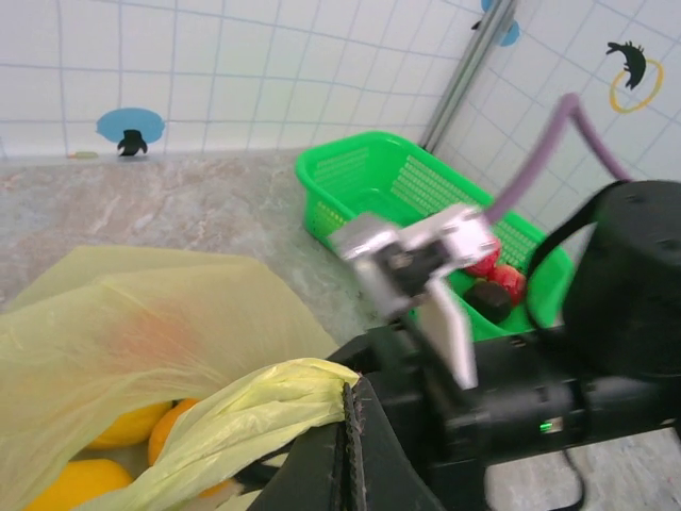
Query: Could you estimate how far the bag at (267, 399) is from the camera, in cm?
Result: The camera is 9.3 centimetres from the bag at (267, 399).
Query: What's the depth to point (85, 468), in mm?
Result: Its depth is about 269 millimetres.
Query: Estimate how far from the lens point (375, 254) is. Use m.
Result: Approximately 0.164 metres.
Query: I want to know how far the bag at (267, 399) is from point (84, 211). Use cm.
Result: Around 50.3 centimetres, point to point.
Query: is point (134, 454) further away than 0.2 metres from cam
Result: Yep
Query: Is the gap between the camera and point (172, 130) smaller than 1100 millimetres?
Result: Yep
